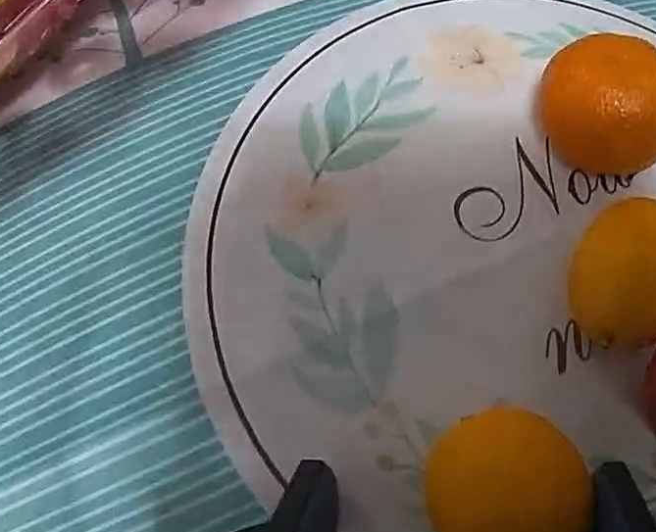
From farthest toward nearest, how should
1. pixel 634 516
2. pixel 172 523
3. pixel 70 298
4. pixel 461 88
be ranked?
pixel 461 88
pixel 70 298
pixel 172 523
pixel 634 516

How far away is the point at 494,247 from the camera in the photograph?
148 mm

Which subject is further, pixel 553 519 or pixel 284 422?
pixel 284 422

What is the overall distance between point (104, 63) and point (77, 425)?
11.7 cm

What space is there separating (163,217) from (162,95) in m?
0.044

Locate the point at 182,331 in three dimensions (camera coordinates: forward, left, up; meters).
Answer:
(0.144, 0.036, -0.015)

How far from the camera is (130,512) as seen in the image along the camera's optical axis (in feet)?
0.415

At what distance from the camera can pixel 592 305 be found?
0.120m

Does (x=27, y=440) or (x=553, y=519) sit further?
(x=27, y=440)

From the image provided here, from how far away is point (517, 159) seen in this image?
159 millimetres

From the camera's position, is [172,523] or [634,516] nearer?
[634,516]

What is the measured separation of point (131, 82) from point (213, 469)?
0.397 ft

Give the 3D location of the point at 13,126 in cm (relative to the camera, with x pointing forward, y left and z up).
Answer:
(17.8, 10.6, 4.7)

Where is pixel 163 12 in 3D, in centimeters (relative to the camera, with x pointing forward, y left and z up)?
(19.4, 6.1, 8.9)

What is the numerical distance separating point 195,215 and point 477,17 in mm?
111

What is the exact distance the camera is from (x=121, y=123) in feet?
0.569

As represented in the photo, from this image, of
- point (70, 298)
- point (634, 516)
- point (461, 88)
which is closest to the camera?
point (634, 516)

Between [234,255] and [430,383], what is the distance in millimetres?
58

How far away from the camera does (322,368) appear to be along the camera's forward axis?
13.8 centimetres

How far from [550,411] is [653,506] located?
3.5 centimetres

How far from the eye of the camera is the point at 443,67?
175 mm

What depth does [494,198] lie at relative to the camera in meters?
0.154

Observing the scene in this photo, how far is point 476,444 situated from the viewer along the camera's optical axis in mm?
105
